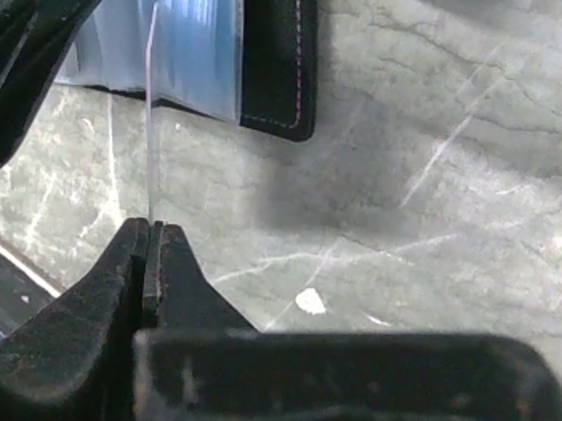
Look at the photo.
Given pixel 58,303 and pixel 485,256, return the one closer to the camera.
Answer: Pixel 58,303 is closer.
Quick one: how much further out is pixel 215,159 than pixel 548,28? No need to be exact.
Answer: That's about 70 mm.
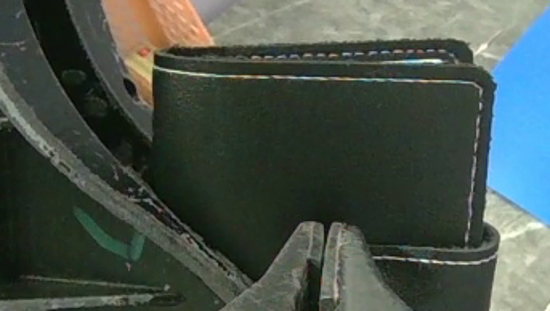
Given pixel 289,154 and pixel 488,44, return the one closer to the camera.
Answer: Pixel 289,154 is closer.
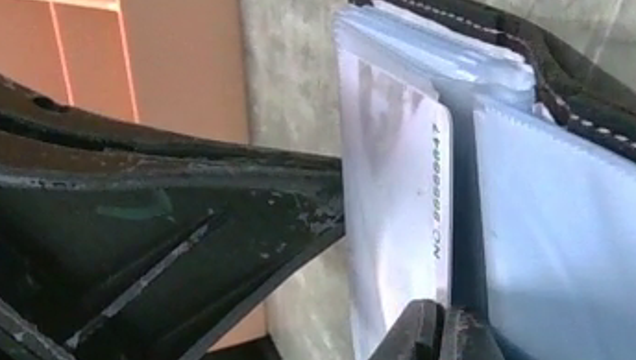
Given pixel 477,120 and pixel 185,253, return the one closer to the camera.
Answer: Pixel 477,120 is closer.
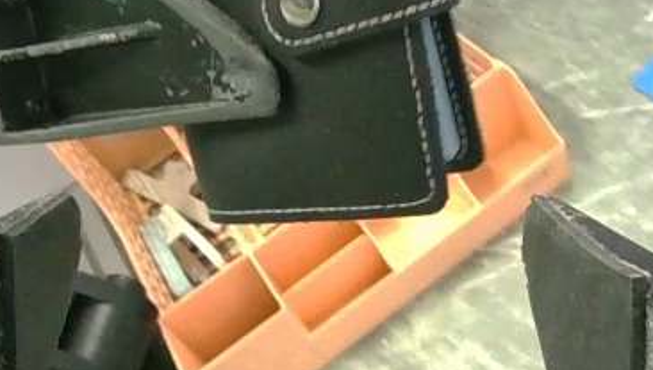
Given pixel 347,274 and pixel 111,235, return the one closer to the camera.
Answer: Pixel 347,274 is closer.
